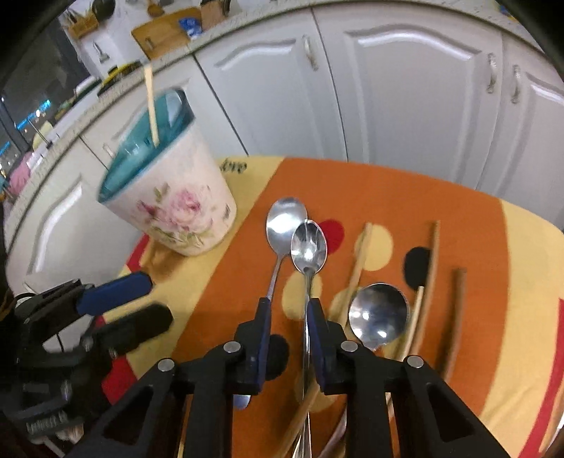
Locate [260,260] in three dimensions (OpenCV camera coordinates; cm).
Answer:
(-2.0, 0.9, 19.0)

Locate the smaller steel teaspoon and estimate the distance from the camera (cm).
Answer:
(308,246), 17.1 cm

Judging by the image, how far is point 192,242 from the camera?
0.648ft

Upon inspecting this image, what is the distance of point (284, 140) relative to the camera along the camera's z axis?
28.47 inches

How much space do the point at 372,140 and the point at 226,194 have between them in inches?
21.20

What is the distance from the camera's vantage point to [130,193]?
0.410 ft

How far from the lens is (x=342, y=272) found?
0.526 ft

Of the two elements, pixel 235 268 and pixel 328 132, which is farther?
pixel 328 132

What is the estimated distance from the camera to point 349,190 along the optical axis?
0.199 m

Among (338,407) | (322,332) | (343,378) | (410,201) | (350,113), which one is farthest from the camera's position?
(350,113)

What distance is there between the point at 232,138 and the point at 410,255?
84.9cm

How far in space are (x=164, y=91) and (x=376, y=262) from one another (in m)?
0.743

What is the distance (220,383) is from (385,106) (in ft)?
2.038

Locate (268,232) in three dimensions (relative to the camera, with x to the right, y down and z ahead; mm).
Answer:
(-13, -16, 192)

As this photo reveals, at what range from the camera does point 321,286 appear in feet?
0.526

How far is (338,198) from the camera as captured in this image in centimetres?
19.8

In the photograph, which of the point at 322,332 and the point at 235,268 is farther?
the point at 235,268

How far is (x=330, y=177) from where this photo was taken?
8.52 inches
